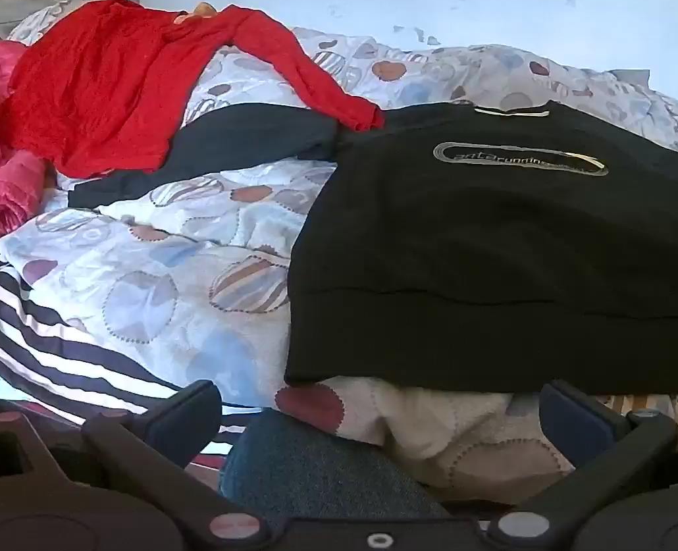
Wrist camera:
<question>Can you estimate how far the spot at pixel column 370, row 29 is from the striped sheet at pixel column 13, row 326?</question>
<answer>The distance is about 158.5 centimeters.</answer>
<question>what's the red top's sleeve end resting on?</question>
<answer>The end of the red sleeve rests on the black sweatshirt near its shoulder.</answer>
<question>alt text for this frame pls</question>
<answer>Wrist-camera view of garments laid out on a patterned cover, with gripper jaws along the bottom edge.</answer>
<question>If I'm looking through this camera, how far away is the striped sheet at pixel column 13, row 326?</question>
<answer>41.5 centimeters or so.</answer>
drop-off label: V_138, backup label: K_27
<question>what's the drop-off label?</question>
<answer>The drop-off label is V_138.</answer>
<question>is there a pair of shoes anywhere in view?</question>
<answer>No, there are no shoes in view.</answer>
